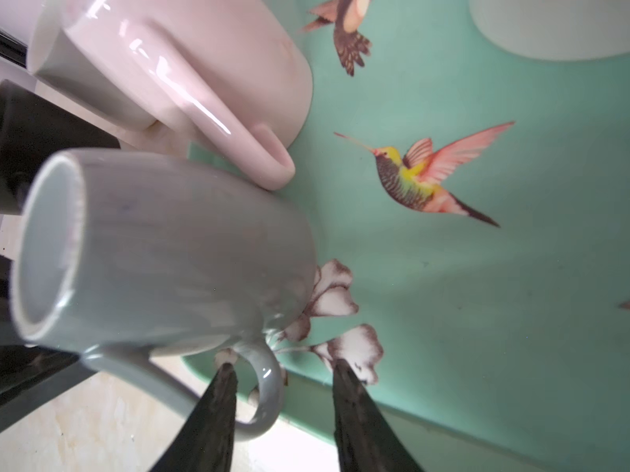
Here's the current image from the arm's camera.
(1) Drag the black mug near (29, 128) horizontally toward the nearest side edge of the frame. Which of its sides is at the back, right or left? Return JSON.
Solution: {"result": "right"}
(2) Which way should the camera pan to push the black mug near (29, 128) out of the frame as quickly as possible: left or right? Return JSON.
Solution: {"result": "right"}
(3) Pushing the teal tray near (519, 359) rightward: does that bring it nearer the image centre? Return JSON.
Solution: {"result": "no"}
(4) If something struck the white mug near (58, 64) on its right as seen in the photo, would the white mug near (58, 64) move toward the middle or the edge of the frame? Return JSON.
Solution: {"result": "the edge"}
